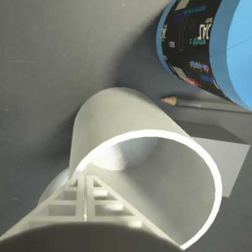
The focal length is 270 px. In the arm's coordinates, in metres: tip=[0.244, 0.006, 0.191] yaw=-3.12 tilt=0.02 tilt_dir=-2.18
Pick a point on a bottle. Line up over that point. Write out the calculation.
Bottle: at (228, 50)
Spot straight below the gripper: (84, 111)
Gap right in the image ≈ 0.055 m
Gap up in the image ≈ 0.053 m
Image right, in the arm's axes = (cos(yaw), sin(yaw)) = (cos(-3.12), sin(-3.12)) = (-1.000, -0.022)
Image up, in the arm's axes = (-sin(yaw), cos(yaw)) = (0.022, -1.000)
Move = gap right × image right + gap up × image up = 0.055 × (-1.000, -0.022) + 0.053 × (0.022, -1.000) = (-0.054, -0.054) m
Target = tip + move = (0.244, 0.006) + (-0.054, -0.054) = (0.190, -0.048) m
Distance to move = √((-0.054)² + (-0.054)²) = 0.076 m
Already lined up (within 0.02 m)? 0.076 ≥ 0.02, so no
